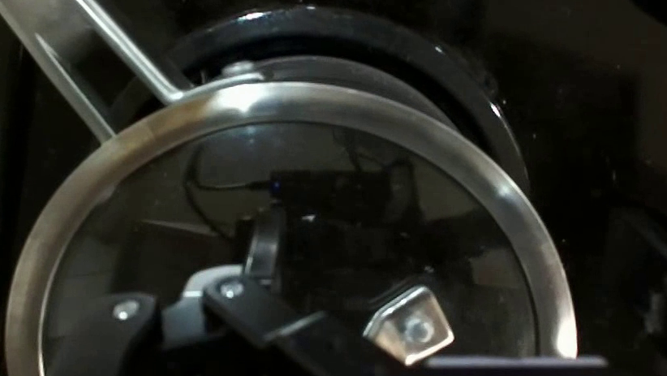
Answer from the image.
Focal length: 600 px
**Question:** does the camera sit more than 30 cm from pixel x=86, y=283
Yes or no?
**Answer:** no

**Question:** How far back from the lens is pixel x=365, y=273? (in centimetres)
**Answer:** Depth: 18.1 cm.

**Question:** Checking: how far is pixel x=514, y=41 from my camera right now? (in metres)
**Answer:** The depth is 0.286 m.

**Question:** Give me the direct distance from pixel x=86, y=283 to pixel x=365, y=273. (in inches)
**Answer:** Best guess: 3.4 in.

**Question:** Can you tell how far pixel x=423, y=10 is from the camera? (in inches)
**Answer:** Looks like 11.1 in.

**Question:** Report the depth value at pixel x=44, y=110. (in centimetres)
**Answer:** The camera is 29.2 cm from pixel x=44, y=110.

